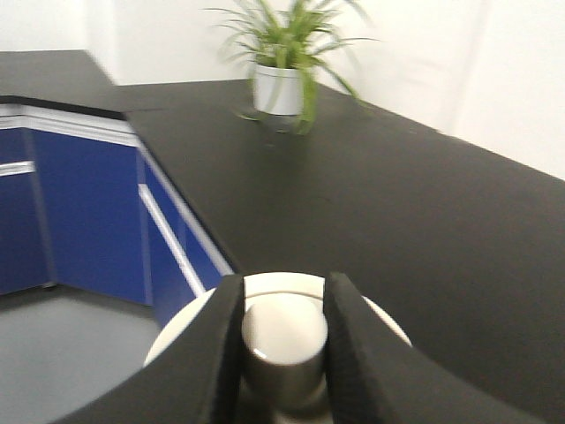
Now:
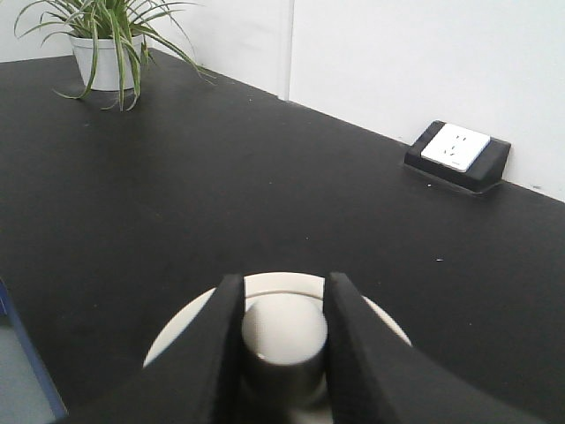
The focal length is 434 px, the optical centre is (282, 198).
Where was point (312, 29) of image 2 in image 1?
[493, 69]
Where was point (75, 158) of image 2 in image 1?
[272, 175]
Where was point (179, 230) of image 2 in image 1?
[387, 255]
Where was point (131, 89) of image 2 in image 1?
[302, 114]
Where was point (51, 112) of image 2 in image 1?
[238, 131]
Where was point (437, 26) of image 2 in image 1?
out of view
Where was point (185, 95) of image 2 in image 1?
[350, 124]
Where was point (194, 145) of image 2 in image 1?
[374, 173]
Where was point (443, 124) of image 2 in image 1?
out of view
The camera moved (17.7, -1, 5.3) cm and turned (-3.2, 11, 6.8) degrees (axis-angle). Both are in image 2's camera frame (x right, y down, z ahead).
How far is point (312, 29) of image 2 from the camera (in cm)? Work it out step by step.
In image 1: (493, 69)
Lens distortion: small
Without the rotation = (493, 69) rotated by (3.2, -11, -6.8) degrees = (384, 33)
Parallax in x = 384 - 312 = 72 px
Pixels from centre = 384 - 282 = 102 px
Depth = (focal length × move right - pixels from centre × move ahead) / parallax = (434 × 17.7 - 102 × 5.3) / 72 = (7681.8 - 540.6) / 72 = 7141.2 / 72 = 99.2 cm
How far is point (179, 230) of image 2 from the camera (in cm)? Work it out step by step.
In image 1: (387, 255)
Lens distortion: small
Without the rotation = (387, 255) rotated by (3.2, -11, -6.8) degrees = (306, 222)
Parallax in x = 306 - 179 = 127 px
Pixels from centre = 306 - 282 = 24 px
Depth = (focal length × move right - pixels from centre × move ahead) / parallax = (434 × 17.7 - 24 × 5.3) / 127 = (7681.8 - 127.2) / 127 = 7554.6 / 127 = 59.5 cm
